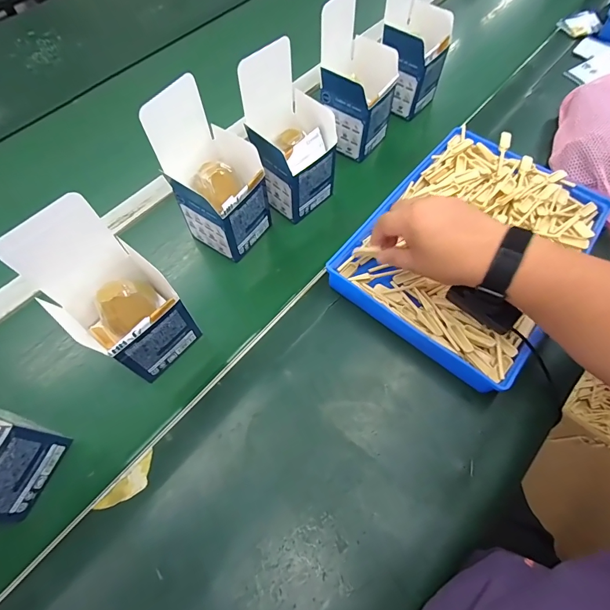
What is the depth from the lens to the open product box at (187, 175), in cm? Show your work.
Edges: (172, 82), (249, 249)
True span across the view ≈ 22.1 cm
Apparent span = sqrt((249 - 172)^2 + (249 - 82)^2) = 184 px
Focal length ≈ 360 px
Distance from the camera = focal length * true span / apparent span = 360 * 22.1 / 184 = 43.2 cm
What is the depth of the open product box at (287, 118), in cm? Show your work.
Edges: (265, 46), (317, 206)
True span across the view ≈ 21.7 cm
Apparent span = sqrt((317 - 265)^2 + (206 - 46)^2) = 168 px
Distance from the camera = focal length * true span / apparent span = 360 * 21.7 / 168 = 46.5 cm
